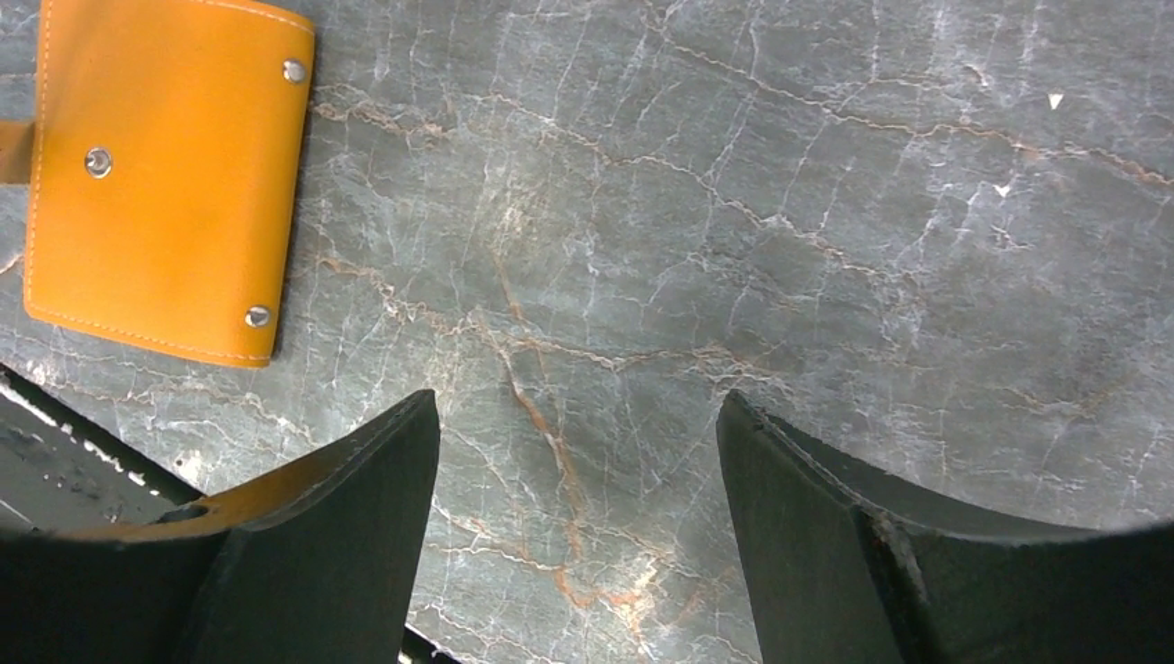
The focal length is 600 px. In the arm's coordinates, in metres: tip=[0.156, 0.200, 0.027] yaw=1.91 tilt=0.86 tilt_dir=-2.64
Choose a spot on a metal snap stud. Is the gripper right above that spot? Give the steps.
Metal snap stud: pixel (100, 162)
Spot straight below the gripper: (592, 389)
Gap right in the image: about -0.144 m
Gap up in the image: about 0.066 m
Image right, in the arm's axes = (cos(yaw), sin(yaw)) = (cos(1.91), sin(1.91)) = (-0.333, 0.943)
Image up, in the arm's axes = (-sin(yaw), cos(yaw)) = (-0.943, -0.333)
Move = gap right * image right + gap up * image up = -0.144 * (-0.333, 0.943) + 0.066 * (-0.943, -0.333) = (-0.014, -0.158) m
Goal = tip + move = (0.156, 0.200) + (-0.014, -0.158) = (0.142, 0.042) m
Distance to move = sqrt((-0.014)^2 + (-0.158)^2) = 0.159 m
Lined up (within 0.02 m)? 0.159 >= 0.02, so no
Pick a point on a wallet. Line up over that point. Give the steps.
Wallet: pixel (152, 155)
Spot straight below the gripper: (592, 389)
Gap right in the image: about -0.127 m
Gap up in the image: about 0.068 m
Image right, in the arm's axes = (cos(yaw), sin(yaw)) = (cos(1.91), sin(1.91)) = (-0.333, 0.943)
Image up, in the arm's axes = (-sin(yaw), cos(yaw)) = (-0.943, -0.333)
Move = gap right * image right + gap up * image up = -0.127 * (-0.333, 0.943) + 0.068 * (-0.943, -0.333) = (-0.022, -0.142) m
Goal = tip + move = (0.156, 0.200) + (-0.022, -0.142) = (0.134, 0.058) m
Distance to move = sqrt((-0.022)^2 + (-0.142)^2) = 0.144 m
Already lined up (within 0.02 m)? 0.144 >= 0.02, so no
